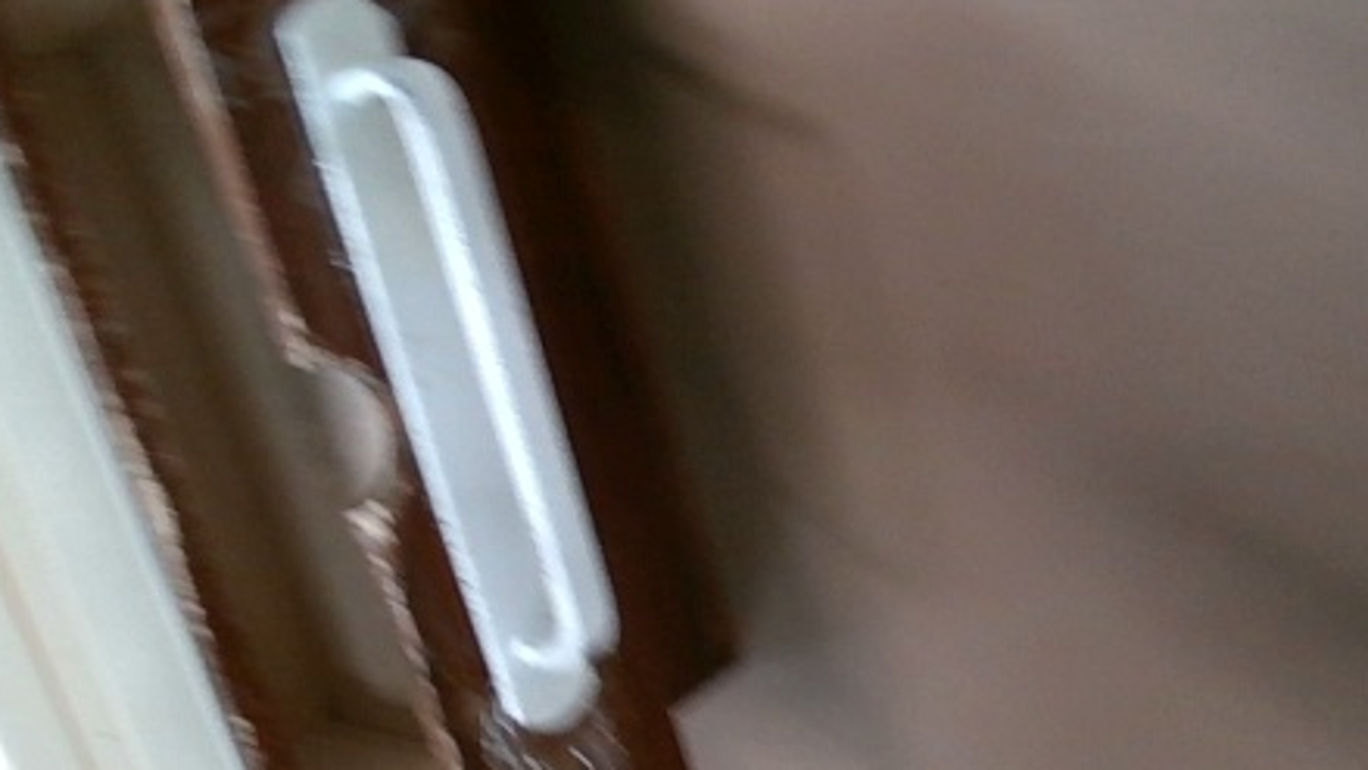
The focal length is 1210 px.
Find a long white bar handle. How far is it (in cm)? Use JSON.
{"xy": [453, 400], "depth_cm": 33.9}
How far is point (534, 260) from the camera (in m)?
0.476
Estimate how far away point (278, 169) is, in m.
0.310
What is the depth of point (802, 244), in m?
0.434
